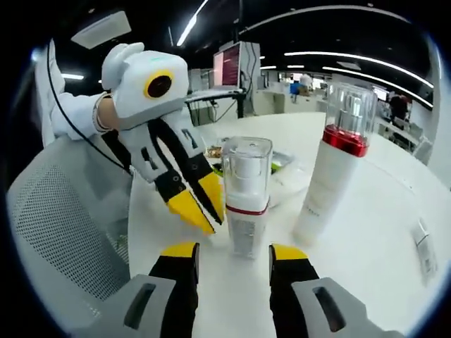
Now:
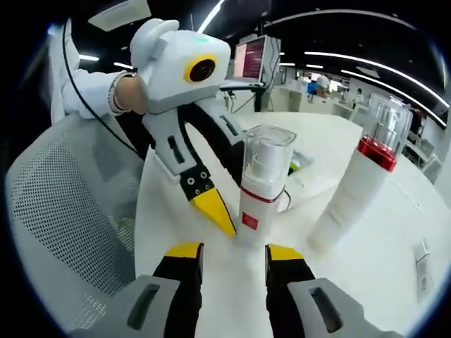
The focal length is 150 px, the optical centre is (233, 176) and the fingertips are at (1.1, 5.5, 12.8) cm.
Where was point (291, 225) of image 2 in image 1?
[275, 223]
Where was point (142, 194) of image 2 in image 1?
[132, 207]
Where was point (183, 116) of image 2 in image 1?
[152, 130]
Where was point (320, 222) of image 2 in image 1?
[301, 216]
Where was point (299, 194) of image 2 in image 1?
[281, 192]
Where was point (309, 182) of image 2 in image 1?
[289, 179]
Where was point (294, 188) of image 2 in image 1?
[275, 187]
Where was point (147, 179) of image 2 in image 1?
[135, 192]
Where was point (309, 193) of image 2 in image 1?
[291, 190]
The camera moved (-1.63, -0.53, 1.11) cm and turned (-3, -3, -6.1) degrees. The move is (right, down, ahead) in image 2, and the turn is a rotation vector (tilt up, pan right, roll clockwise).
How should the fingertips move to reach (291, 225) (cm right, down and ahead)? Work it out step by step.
Match in image 1: (275, 223)
Lens distortion: too large to triangulate
Depth ≈ 17.2 cm
Right of the camera ≈ 7.3 cm
Down from the camera ≈ 6.2 cm
From the fingertips = (right, down, depth) − fingertips = (7.3, 6.2, 17.2) − (1.1, 5.5, 12.8) = (6.2, 0.7, 4.4) cm
Between the fingers? no
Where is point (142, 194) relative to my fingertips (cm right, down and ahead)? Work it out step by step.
Match in image 1: (132, 207)
Lens distortion: too large to triangulate
Depth ≈ 21.4 cm
Right of the camera ≈ -15.0 cm
Down from the camera ≈ 3.1 cm
From the fingertips = (right, down, depth) − fingertips = (-15.0, 3.1, 21.4) − (1.1, 5.5, 12.8) = (-16.1, -2.4, 8.6) cm
Between the fingers? no
